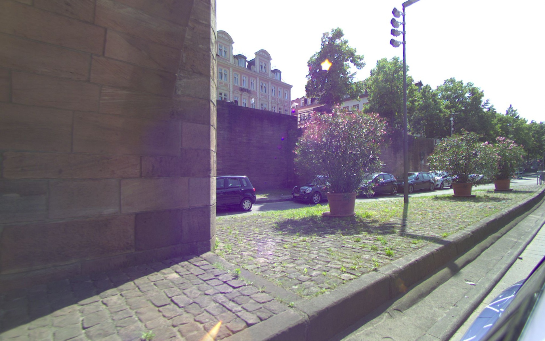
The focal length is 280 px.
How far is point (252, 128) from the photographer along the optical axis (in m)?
19.3

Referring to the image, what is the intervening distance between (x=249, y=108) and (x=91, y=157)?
16759 millimetres

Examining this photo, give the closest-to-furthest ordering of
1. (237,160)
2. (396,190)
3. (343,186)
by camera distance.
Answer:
(343,186)
(237,160)
(396,190)

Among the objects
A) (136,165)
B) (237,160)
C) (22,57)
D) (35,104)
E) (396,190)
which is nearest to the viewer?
(22,57)

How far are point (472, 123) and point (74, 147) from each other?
148 ft

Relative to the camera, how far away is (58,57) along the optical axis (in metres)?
2.44

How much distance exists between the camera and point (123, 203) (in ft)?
10.0

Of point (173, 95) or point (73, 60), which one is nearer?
point (73, 60)

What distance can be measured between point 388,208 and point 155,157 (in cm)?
713

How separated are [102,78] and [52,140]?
733 millimetres

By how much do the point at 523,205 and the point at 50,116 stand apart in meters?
11.7

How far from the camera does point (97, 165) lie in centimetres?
290

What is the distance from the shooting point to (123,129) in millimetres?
3020

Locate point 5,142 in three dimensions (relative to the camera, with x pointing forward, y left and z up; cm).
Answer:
(246, 230, 21)

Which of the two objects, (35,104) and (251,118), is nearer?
(35,104)

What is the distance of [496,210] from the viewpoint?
7.13 meters

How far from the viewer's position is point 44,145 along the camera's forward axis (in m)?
2.60

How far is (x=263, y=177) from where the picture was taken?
1985cm

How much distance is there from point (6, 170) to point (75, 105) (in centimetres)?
77

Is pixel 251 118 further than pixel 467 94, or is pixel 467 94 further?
pixel 467 94

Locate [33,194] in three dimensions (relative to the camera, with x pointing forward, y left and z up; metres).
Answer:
(2.56, 2.14, -0.24)

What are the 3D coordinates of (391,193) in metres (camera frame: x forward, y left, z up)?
(18.92, -8.23, -1.72)

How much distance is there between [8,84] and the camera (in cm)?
233
